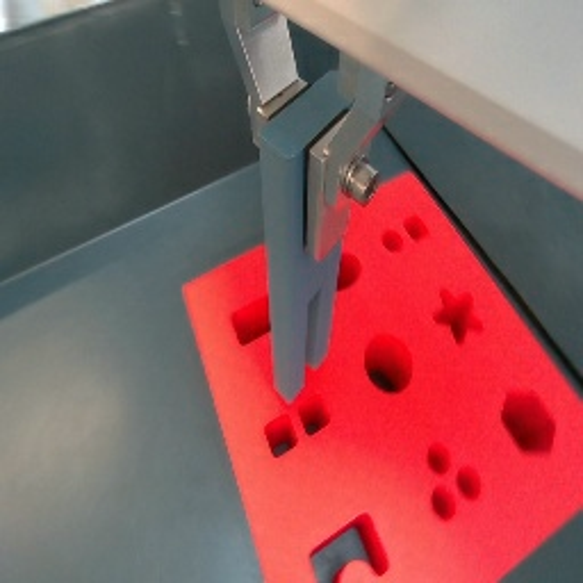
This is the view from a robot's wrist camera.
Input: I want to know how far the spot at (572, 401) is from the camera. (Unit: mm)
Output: 242 mm
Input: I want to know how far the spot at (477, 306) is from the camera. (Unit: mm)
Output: 275 mm
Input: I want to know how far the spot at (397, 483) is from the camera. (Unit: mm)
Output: 222 mm
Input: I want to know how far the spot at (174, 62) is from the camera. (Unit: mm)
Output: 332 mm
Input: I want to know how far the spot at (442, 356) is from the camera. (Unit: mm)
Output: 258 mm
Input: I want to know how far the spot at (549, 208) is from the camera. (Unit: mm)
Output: 310 mm
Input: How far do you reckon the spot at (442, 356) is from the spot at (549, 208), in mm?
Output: 157 mm
